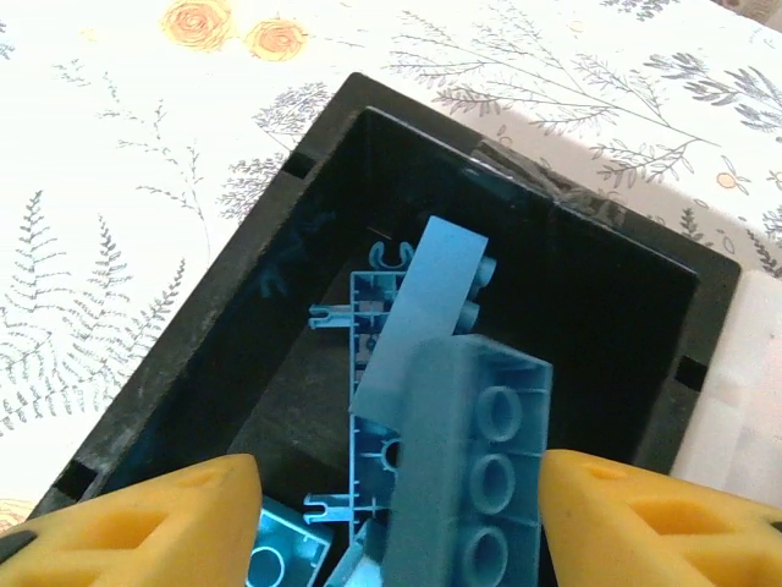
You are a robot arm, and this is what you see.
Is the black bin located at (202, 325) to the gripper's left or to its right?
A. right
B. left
B. left

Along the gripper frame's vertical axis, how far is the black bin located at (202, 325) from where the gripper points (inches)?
Up by 0.6 inches.

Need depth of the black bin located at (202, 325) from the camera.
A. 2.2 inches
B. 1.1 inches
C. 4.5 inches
C. 4.5 inches

